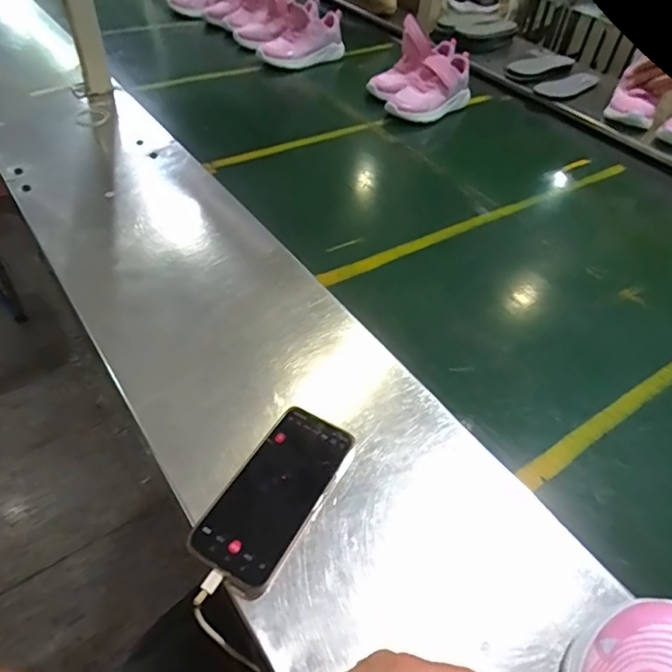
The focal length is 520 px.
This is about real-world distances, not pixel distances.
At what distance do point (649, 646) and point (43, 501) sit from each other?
1.212m

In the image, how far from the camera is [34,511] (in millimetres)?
1155

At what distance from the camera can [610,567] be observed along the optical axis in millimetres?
467

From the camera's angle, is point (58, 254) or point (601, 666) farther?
point (58, 254)

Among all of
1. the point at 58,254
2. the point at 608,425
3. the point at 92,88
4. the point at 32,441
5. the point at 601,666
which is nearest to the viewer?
the point at 601,666

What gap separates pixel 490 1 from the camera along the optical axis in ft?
4.987

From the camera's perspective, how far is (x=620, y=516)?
1.629 feet

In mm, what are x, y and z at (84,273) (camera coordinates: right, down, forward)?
(-359, -89, 738)

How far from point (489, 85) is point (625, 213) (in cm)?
36.6

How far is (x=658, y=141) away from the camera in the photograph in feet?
2.956

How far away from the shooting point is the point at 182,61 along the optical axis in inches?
45.51

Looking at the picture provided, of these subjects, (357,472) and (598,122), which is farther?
(598,122)

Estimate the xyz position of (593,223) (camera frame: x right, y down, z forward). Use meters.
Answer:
(0.521, -0.227, 1.047)

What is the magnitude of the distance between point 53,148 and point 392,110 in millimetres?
600

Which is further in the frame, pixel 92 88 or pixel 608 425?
pixel 92 88

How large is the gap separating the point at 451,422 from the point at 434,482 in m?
0.068

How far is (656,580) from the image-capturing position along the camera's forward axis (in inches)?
18.03

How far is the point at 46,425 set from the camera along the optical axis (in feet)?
4.240

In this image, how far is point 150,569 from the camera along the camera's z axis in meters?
1.067

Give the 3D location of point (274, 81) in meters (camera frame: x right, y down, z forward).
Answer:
(-0.120, -0.494, 1.006)

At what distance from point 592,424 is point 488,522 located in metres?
0.173

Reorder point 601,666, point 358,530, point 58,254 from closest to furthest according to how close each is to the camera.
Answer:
1. point 601,666
2. point 358,530
3. point 58,254

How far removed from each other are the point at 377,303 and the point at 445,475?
0.791ft
